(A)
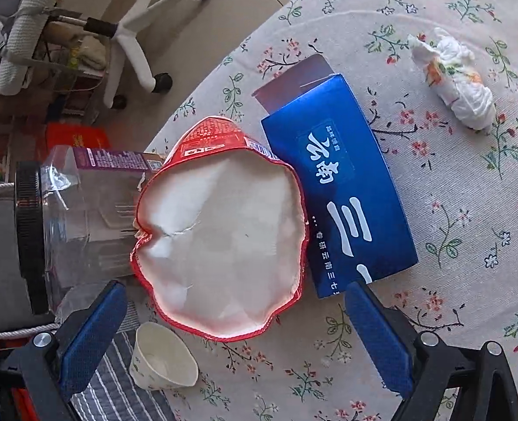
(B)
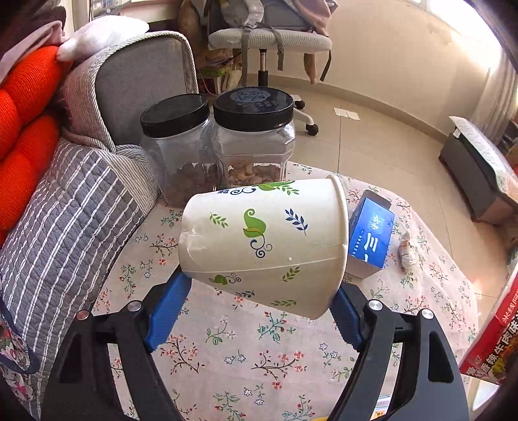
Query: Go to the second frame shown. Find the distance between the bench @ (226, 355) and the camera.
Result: 182 mm
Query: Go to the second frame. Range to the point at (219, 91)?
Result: 1241 mm
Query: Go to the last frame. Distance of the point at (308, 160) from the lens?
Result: 782 mm
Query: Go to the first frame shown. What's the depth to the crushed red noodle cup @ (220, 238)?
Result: 112 mm
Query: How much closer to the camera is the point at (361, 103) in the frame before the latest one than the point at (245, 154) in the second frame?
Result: 69 mm
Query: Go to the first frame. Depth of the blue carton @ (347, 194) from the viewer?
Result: 120 mm
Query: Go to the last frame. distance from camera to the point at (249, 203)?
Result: 94 mm
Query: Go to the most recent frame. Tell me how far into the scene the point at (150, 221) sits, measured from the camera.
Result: 289 mm
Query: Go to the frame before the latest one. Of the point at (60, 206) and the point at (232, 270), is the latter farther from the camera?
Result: no
